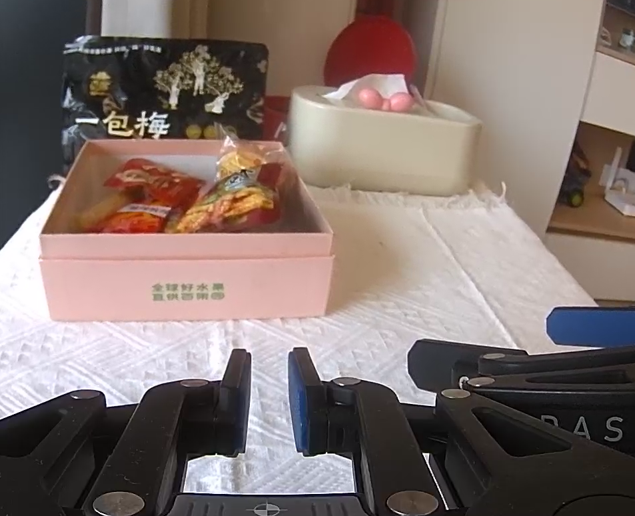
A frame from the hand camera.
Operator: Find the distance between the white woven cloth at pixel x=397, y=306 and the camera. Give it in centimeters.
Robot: Looks like 39.6 cm.
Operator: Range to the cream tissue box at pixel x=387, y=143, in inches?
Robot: It's roughly 22.3 in from the lens.
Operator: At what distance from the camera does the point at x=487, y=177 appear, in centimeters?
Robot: Estimated at 123.0 cm.
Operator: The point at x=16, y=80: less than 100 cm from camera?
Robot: Yes.
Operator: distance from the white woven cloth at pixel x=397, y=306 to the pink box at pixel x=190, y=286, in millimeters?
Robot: Looks like 165 mm.
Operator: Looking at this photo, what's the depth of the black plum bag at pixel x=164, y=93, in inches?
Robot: Somewhere near 20.6 in.
